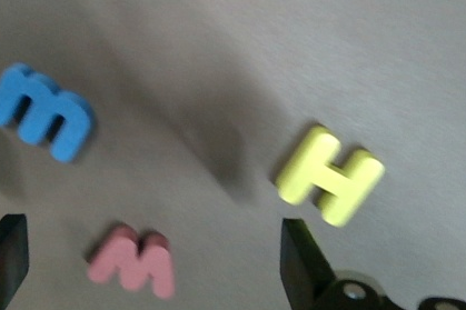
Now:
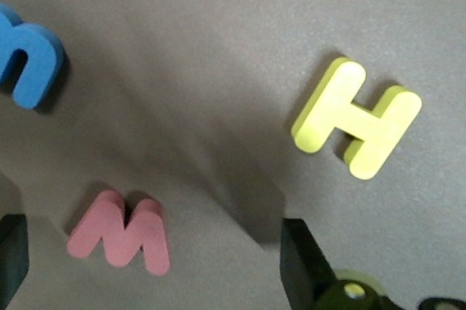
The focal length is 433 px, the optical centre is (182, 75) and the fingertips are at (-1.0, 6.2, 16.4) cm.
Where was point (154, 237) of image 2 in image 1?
[162, 267]
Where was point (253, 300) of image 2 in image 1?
out of view
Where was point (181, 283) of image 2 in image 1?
[183, 306]
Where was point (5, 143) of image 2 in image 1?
[39, 187]
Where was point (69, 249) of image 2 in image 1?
[89, 275]
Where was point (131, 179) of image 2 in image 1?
[144, 219]
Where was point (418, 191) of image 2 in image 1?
[381, 235]
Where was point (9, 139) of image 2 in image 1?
[43, 184]
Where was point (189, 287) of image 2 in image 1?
[189, 308]
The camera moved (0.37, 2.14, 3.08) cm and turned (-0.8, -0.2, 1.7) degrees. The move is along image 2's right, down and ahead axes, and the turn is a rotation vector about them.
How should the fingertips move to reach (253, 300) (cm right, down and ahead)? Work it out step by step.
Same point in image 1: out of view, so can't triangulate
Depth by eye ≈ 15.9 cm
Right of the camera = (x − centre x) × depth / focal length = (253 − 182) × 15.9 / 433 = 2.6 cm
Down from the camera = (y − centre y) × depth / focal length = (300 − 75) × 15.9 / 433 = 8.3 cm
From the fingertips = (right, down, depth) − fingertips = (2.6, 8.3, 15.9) − (-1.0, 6.2, 16.4) = (3.6, 2.1, -0.5) cm
Between the fingers? no
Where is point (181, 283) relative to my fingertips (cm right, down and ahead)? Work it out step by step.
Same point in image 1: (183, 306)
Lens distortion: small
Without the rotation = (183, 306) rotated by (0.8, 0.2, -1.7) degrees = (191, 298)
Shift in y = 298 − 283 = 15 px
Pixels from centre = 298 − 75 = 223 px
Depth = (focal length × move down − pixels from centre × move ahead) / shift = (433 × 2.14 − 223 × 3.08) / 15 = (926.62 − 686.84) / 15 = 239.78 / 15 = 16.0 cm
Right of the camera = (x − centre x) × depth / focal length = (181 − 182) × 16.0 / 433 = 0.0 cm
Down from the camera = (y − centre y) × depth / focal length = (283 − 75) × 16.0 / 433 = 7.7 cm
From the fingertips = (right, down, depth) − fingertips = (0.0, 7.7, 16.0) − (-1.0, 6.2, 16.4) = (1.0, 1.5, -0.4) cm
Between the fingers? maybe
